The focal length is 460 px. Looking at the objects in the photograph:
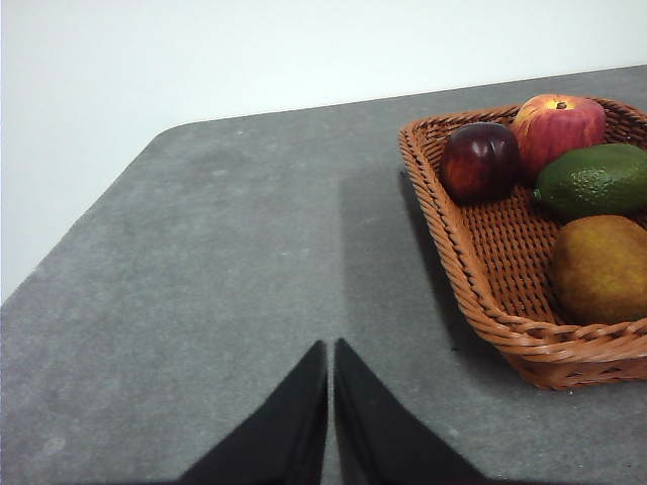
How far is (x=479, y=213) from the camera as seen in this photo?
1.216 ft

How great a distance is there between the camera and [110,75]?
2.215ft

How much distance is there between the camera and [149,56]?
66.4 centimetres

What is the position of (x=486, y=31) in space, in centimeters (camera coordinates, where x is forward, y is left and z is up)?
(66.5, -22.4, 30.5)

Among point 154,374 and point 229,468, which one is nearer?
point 229,468

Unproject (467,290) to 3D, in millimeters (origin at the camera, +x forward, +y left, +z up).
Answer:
(220, -65, -23)

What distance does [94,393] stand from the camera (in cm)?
27.7

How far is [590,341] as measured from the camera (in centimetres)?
19.0

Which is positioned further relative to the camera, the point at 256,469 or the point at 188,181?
the point at 188,181

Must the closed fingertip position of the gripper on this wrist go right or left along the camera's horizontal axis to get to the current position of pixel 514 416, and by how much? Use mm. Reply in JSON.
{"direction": "right", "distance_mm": 90}

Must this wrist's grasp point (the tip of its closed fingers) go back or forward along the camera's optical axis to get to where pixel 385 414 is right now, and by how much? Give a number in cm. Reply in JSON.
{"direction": "back", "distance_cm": 3.9}

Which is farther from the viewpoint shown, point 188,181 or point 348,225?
point 188,181

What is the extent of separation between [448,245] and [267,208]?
9.29 inches

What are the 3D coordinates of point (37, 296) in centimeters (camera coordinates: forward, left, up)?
(37.0, 23.5, -4.3)

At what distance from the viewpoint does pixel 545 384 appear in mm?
231

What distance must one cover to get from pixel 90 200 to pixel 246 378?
0.63 metres

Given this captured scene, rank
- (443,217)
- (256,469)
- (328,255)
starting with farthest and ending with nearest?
(328,255) → (443,217) → (256,469)

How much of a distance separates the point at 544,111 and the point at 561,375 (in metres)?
0.23

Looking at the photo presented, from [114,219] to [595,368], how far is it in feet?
1.42

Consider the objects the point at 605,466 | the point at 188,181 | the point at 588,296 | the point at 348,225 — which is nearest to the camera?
the point at 605,466

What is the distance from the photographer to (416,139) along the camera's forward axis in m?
0.40

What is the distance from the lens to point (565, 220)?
13.28 inches

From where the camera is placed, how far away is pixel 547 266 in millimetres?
306

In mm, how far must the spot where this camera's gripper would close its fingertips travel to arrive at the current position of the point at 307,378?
25

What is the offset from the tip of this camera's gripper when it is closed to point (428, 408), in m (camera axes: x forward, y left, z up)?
(0.117, -0.050, -0.057)

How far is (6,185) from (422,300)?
747mm

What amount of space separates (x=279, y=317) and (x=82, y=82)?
0.57 metres
